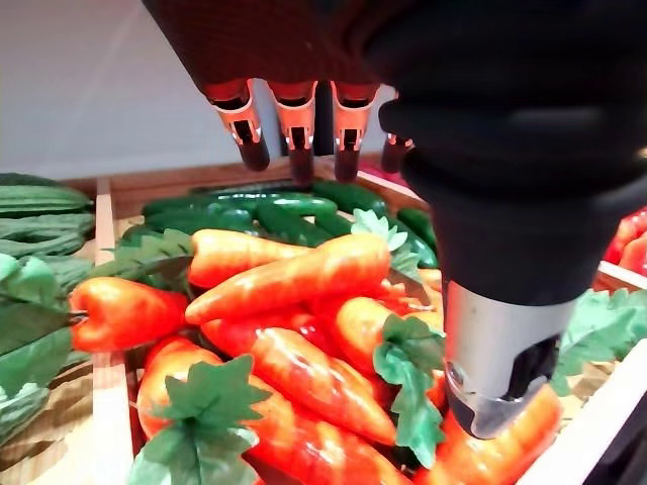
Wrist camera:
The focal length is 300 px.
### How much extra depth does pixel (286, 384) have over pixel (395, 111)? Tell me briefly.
Estimated 10.7 cm.

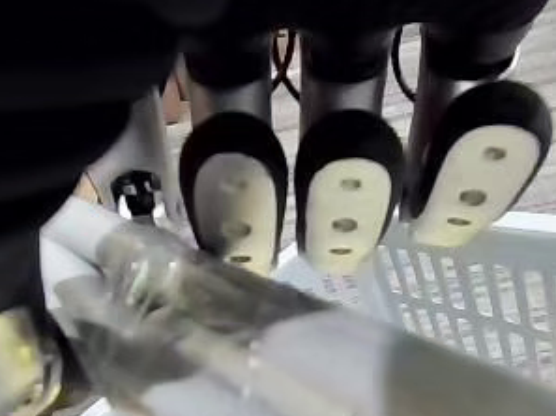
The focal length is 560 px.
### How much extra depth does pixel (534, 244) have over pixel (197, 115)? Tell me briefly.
Estimated 11.2 cm.

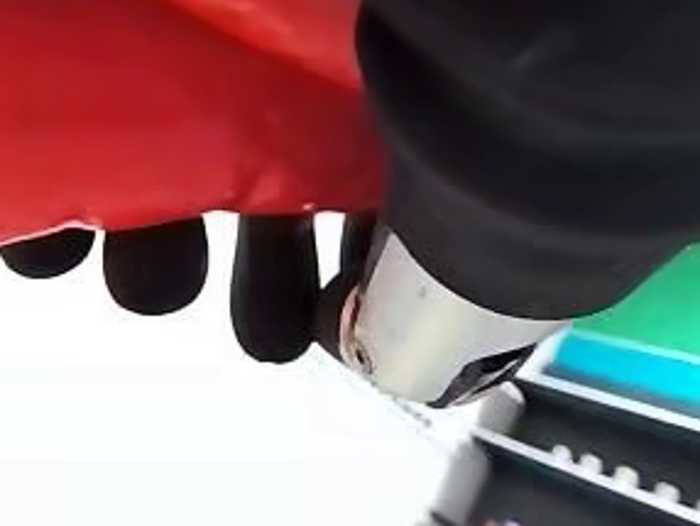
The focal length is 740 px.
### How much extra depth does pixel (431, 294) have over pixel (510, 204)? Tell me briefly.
Estimated 2.0 cm.

